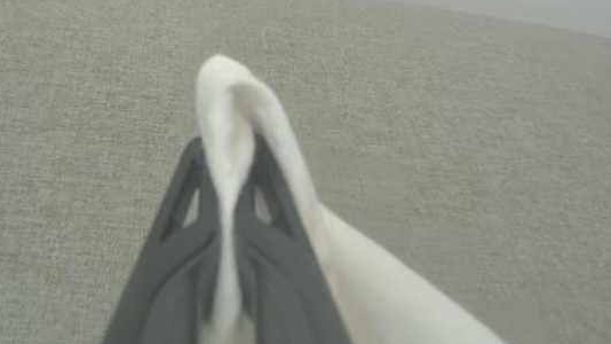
Camera-wise, pixel (76, 242) or pixel (380, 20), which is closer?

pixel (76, 242)

Pixel (294, 107) vs pixel (380, 73), which is nearer the lens?

pixel (294, 107)

Please tell me the depth of pixel (111, 250) as seen from the camera. In mm, please.

188

How far off is pixel (350, 170) from whoever took this picture? In mm, please.

241

Would pixel (143, 110) be more than 100 millimeters from the camera in this shot? (Y/N)

Y.

What is the true 3D distance from pixel (111, 250) to pixel (76, 242)? In mm, please.

12

